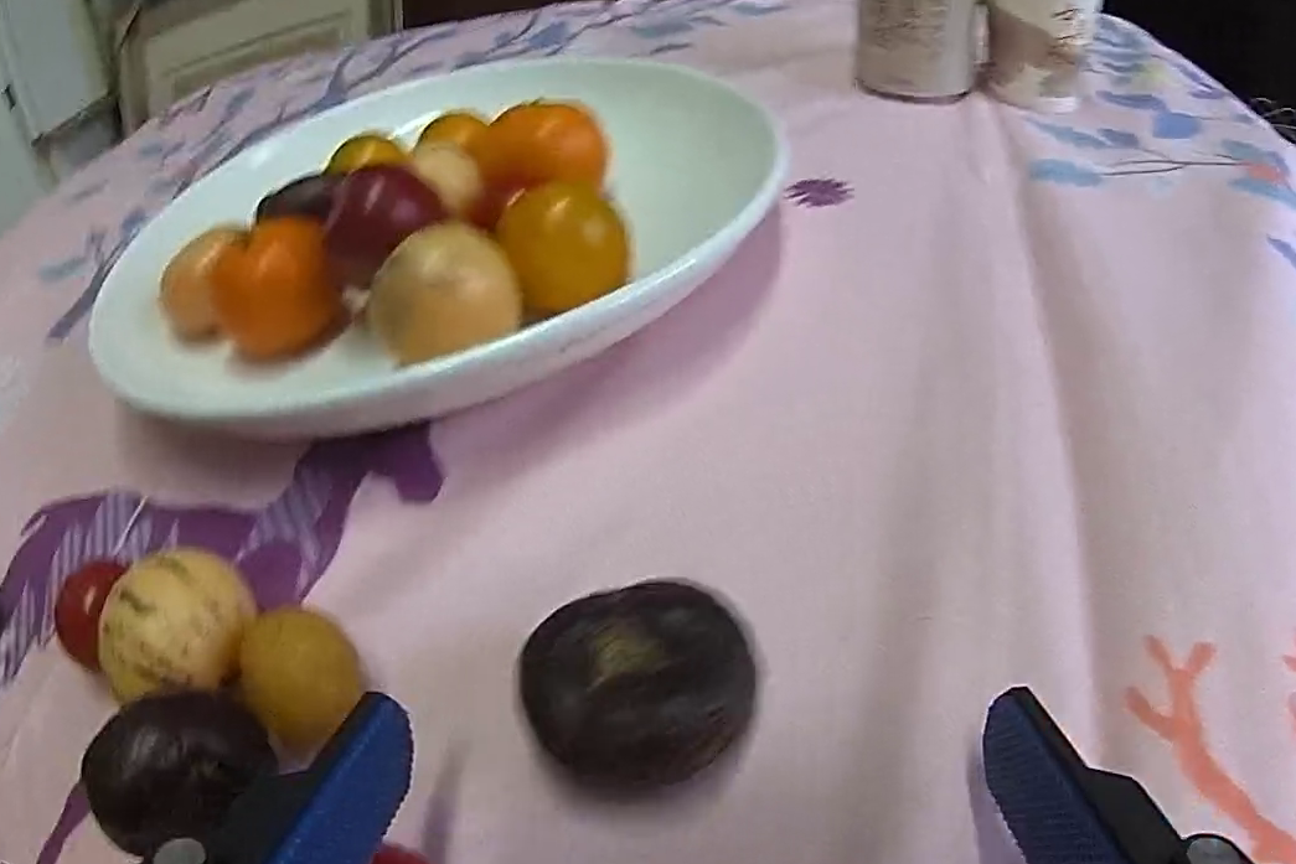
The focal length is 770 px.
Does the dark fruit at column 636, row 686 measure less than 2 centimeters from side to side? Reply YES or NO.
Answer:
NO.
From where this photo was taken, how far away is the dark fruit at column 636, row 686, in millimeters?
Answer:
~121 millimeters.
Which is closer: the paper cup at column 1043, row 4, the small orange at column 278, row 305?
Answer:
The small orange.
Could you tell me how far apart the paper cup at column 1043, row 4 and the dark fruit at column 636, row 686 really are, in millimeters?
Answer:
~375 millimeters.
